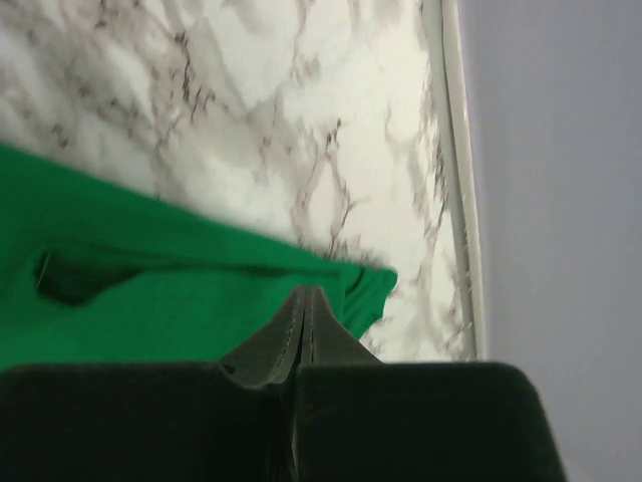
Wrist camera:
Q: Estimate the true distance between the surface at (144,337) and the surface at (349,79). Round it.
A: 17 centimeters
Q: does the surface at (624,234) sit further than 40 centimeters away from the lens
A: no
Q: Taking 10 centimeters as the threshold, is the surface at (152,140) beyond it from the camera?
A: yes
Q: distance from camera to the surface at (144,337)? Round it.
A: 18 centimeters
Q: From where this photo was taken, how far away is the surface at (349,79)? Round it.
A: 21 centimeters
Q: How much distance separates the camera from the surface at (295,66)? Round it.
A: 19 centimeters
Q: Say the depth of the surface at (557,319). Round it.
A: 36 centimeters
